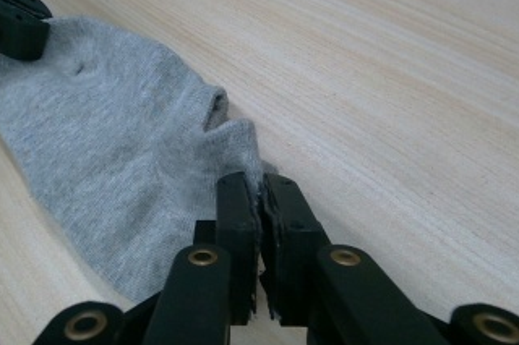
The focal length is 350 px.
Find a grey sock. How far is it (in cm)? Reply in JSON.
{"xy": [122, 138], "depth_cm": 14.3}
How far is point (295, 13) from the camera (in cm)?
17.3
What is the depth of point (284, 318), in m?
0.08
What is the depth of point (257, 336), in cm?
11.6
